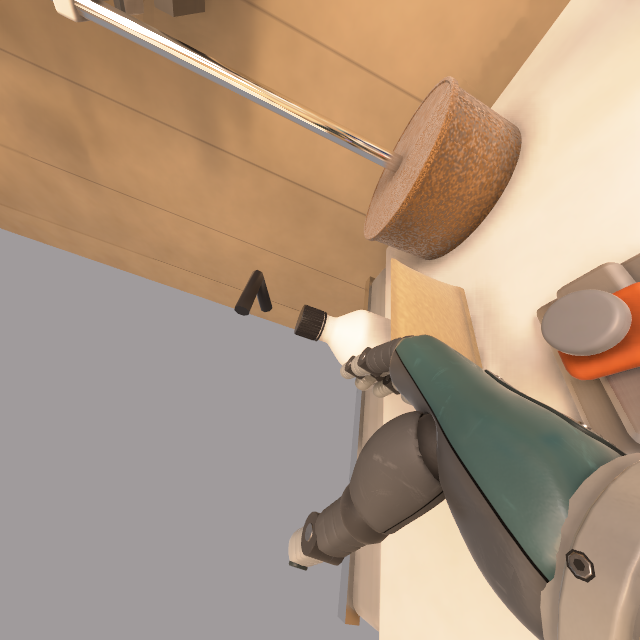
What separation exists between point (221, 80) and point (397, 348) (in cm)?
52.8

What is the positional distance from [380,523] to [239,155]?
0.888m

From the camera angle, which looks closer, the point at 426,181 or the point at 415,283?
the point at 415,283

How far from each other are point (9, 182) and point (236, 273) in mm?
867

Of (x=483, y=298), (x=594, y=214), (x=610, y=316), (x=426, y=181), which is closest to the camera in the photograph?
(x=610, y=316)

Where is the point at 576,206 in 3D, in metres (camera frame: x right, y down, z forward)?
(0.266, -0.118, 0.263)

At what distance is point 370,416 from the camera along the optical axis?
0.559m

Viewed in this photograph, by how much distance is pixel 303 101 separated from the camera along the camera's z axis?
615 millimetres

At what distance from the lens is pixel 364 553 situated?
0.424 metres

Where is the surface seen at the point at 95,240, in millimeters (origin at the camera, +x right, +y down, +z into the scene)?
(-992, -351, 1121)

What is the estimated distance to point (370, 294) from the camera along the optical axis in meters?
0.816

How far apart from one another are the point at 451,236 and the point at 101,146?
1044 millimetres

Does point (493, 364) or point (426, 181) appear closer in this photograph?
point (493, 364)

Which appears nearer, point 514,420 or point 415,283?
point 514,420

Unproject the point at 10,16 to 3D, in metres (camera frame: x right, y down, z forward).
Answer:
(-0.710, -0.696, 0.582)

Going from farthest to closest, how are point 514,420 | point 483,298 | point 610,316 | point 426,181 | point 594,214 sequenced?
point 426,181, point 483,298, point 594,214, point 610,316, point 514,420

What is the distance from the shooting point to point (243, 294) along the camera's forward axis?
0.857ft

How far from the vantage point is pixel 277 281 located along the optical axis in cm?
113.6

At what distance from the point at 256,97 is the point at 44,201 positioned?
113.6 centimetres

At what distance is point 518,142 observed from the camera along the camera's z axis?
0.370 m

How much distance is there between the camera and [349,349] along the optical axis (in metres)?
0.318

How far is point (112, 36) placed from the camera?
1.902 ft

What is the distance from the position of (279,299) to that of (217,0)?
2.970 ft
